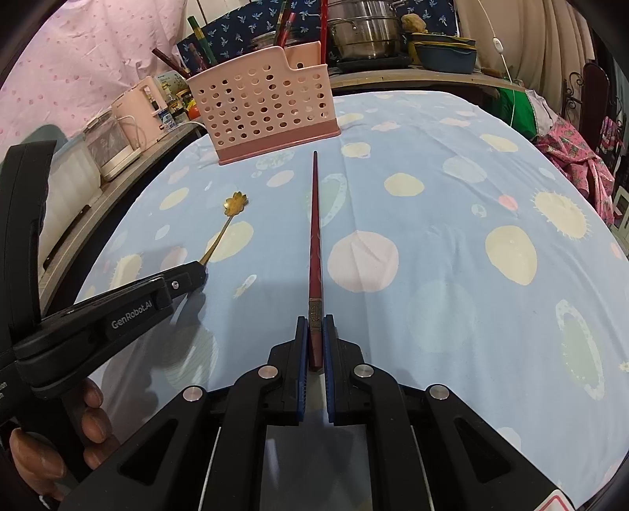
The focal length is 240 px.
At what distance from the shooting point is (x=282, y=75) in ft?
0.773

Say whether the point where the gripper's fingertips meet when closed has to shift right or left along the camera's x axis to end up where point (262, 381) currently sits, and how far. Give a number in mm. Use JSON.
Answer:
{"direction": "left", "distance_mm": 19}

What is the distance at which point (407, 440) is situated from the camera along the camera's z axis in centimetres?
4.6

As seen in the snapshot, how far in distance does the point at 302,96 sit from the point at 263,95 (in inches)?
2.00

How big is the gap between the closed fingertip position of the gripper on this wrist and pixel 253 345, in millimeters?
39

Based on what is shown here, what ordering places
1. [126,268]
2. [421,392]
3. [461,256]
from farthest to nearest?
1. [126,268]
2. [461,256]
3. [421,392]

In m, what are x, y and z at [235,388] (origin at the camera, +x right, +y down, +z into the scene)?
(-0.025, 0.039, 0.067)

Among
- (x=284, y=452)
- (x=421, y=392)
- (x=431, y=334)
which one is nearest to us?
(x=421, y=392)

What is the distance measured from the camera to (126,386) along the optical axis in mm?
126

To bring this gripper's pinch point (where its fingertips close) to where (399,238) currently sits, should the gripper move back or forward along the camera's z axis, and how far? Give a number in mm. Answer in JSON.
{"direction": "forward", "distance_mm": 27}

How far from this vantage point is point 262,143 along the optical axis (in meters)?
0.304

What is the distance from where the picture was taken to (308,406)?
4.06 inches

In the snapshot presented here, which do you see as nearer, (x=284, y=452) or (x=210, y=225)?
(x=284, y=452)

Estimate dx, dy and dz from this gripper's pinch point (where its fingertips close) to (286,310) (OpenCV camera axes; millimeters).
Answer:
(-19, -9, 13)

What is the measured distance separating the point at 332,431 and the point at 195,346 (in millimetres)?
100

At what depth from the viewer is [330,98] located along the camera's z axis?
0.884 ft

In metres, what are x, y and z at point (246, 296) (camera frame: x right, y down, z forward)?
(-0.046, 0.021, 0.156)

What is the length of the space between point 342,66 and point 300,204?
32.07 inches

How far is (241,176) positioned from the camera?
276 millimetres

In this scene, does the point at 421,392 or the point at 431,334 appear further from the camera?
the point at 431,334

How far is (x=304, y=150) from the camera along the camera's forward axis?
0.918 ft

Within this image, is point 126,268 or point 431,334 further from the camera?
point 126,268

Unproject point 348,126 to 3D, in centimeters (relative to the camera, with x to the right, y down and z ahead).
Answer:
(4.8, -19.9, 31.2)

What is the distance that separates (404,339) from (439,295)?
3.3 centimetres

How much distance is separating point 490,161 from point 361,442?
0.884 ft

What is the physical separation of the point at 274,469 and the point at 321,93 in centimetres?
36.7

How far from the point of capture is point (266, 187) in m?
0.241
